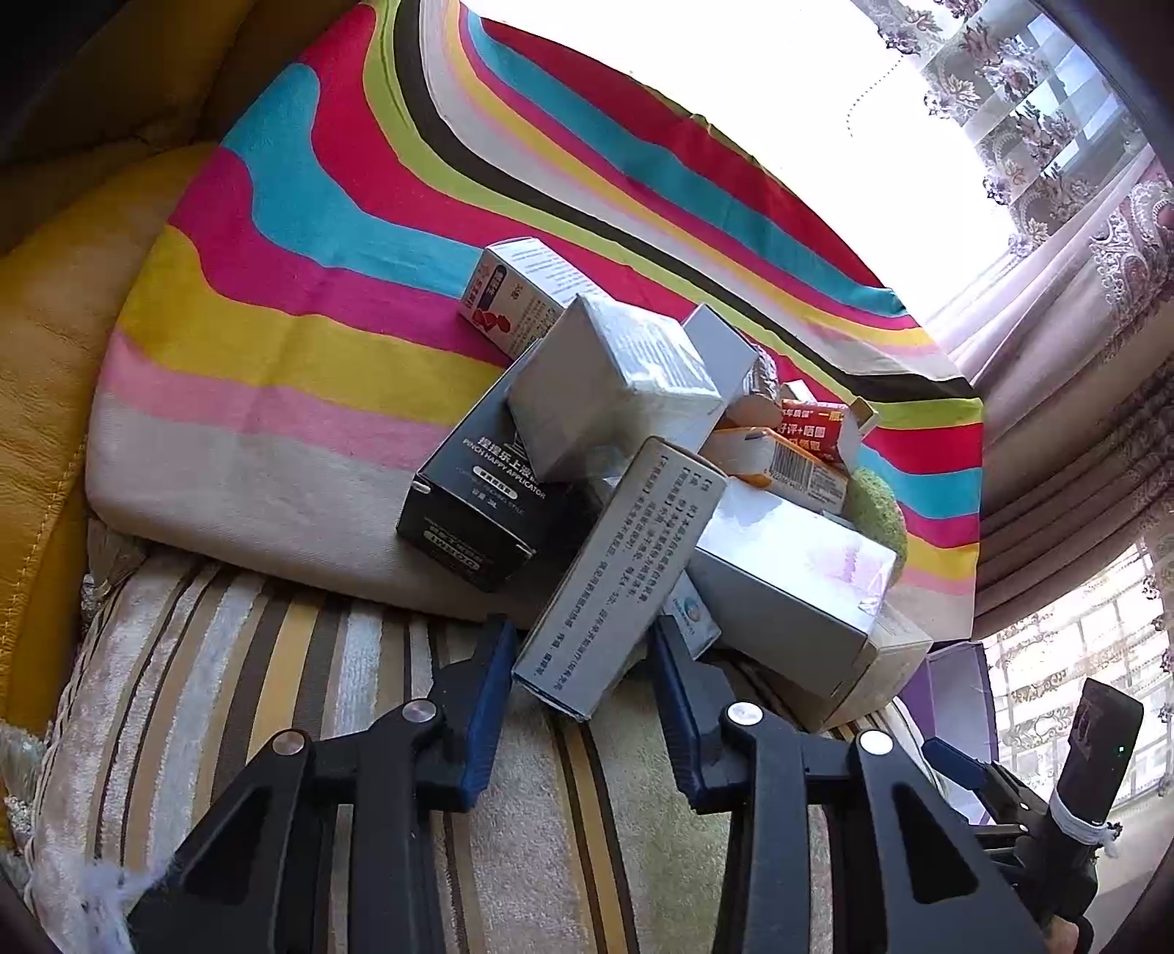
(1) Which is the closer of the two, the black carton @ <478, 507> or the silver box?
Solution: black carton
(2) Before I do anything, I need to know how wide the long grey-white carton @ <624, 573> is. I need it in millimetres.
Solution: 24
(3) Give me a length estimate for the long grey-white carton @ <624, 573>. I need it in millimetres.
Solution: 73
